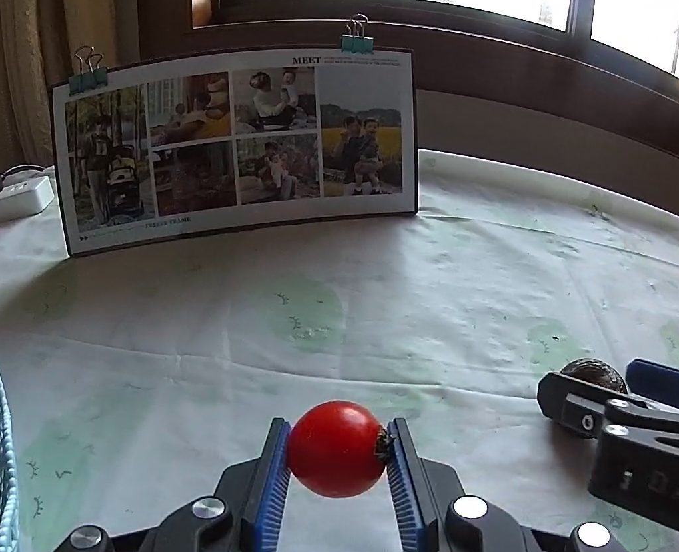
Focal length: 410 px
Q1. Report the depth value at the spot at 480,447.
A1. Around 16.4 centimeters.

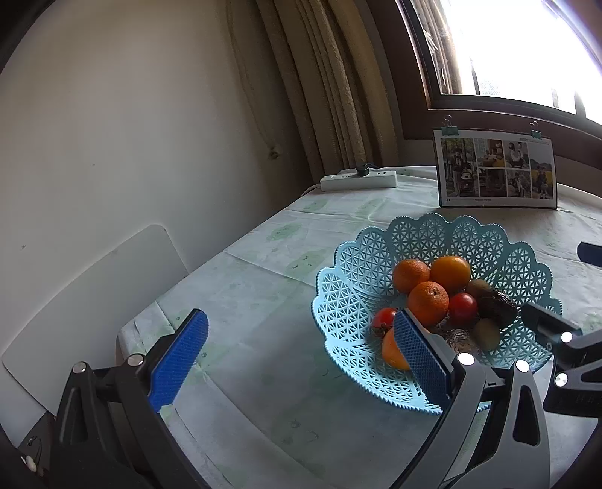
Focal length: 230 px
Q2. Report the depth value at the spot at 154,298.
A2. Around 57.0 centimeters.

